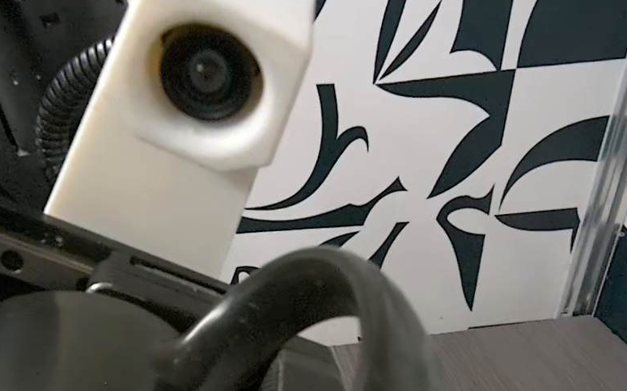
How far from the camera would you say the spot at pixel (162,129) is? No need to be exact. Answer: Approx. 10cm
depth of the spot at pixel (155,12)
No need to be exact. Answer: Approx. 9cm
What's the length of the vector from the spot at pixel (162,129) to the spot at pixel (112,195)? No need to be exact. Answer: Approx. 4cm
